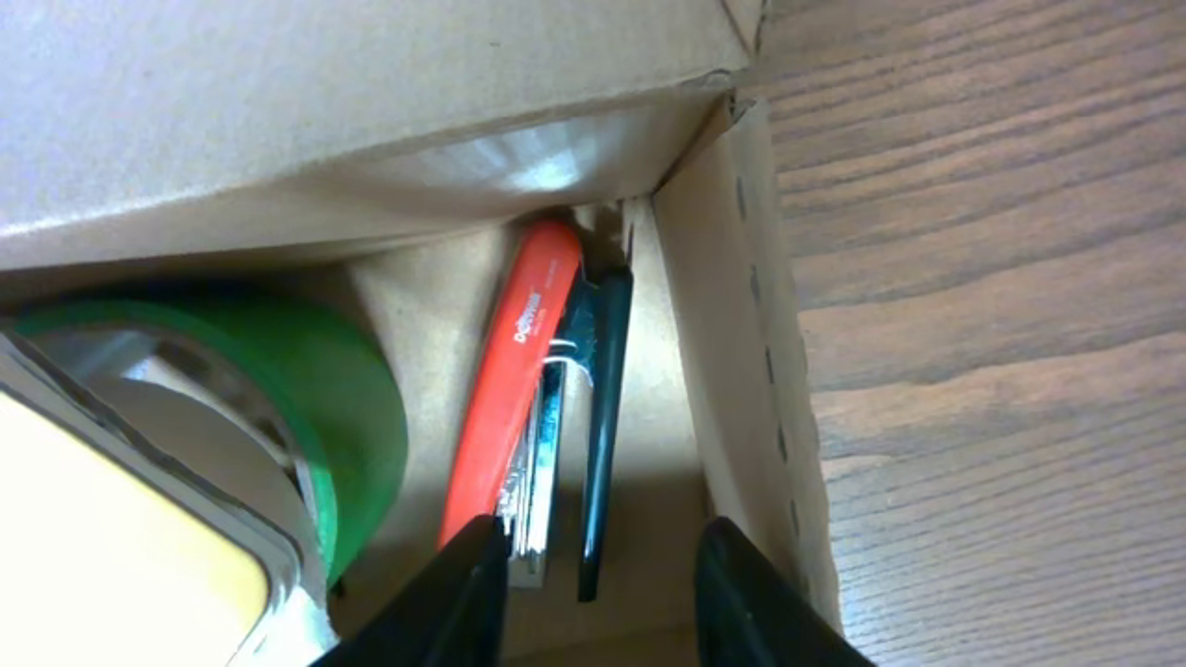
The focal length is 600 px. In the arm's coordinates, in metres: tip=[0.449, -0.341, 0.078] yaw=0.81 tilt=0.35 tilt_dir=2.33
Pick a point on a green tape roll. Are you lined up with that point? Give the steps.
Green tape roll: pixel (343, 401)
Spot straight below the gripper: (589, 432)
Error right in the image ≈ -0.059 m
Error up in the image ≈ 0.011 m
Image right, in the arm's axes = (cos(yaw), sin(yaw)) = (cos(0.81), sin(0.81)) = (0.689, 0.724)
Image up, in the arm's axes = (-sin(yaw), cos(yaw)) = (-0.724, 0.689)
Move = error right × image right + error up × image up = -0.059 × (0.689, 0.724) + 0.011 × (-0.724, 0.689) = (-0.049, -0.035) m
Target = tip + move = (0.449, -0.341) + (-0.049, -0.035) = (0.400, -0.376) m
Length of the move = √((-0.049)² + (-0.035)²) = 0.060 m
Lined up (within 0.02 m)? 0.060 ≥ 0.02, so no
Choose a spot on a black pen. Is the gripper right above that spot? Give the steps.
Black pen: pixel (603, 427)
Spot straight below the gripper: (589, 432)
Error right in the image ≈ 0.004 m
Error up in the image ≈ 0.001 m
Image right, in the arm's axes = (cos(yaw), sin(yaw)) = (cos(0.81), sin(0.81)) = (0.689, 0.724)
Image up, in the arm's axes = (-sin(yaw), cos(yaw)) = (-0.724, 0.689)
Move = error right × image right + error up × image up = 0.004 × (0.689, 0.724) + 0.001 × (-0.724, 0.689) = (0.002, 0.004) m
Target = tip + move = (0.449, -0.341) + (0.002, 0.004) = (0.451, -0.337) m
Length of the move = √(0.002² + 0.004²) = 0.004 m
Lined up (within 0.02 m)? 0.004 < 0.02, so yes
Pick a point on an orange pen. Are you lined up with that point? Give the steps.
Orange pen: pixel (510, 401)
Spot straight below the gripper: (589, 432)
Error right in the image ≈ -0.020 m
Error up in the image ≈ 0.012 m
Image right, in the arm's axes = (cos(yaw), sin(yaw)) = (cos(0.81), sin(0.81)) = (0.689, 0.724)
Image up, in the arm's axes = (-sin(yaw), cos(yaw)) = (-0.724, 0.689)
Move = error right × image right + error up × image up = -0.020 × (0.689, 0.724) + 0.012 × (-0.724, 0.689) = (-0.022, -0.006) m
Target = tip + move = (0.449, -0.341) + (-0.022, -0.006) = (0.427, -0.347) m
Length of the move = √((-0.022)² + (-0.006)²) = 0.023 m
Lined up (within 0.02 m)? 0.023 ≥ 0.02, so no
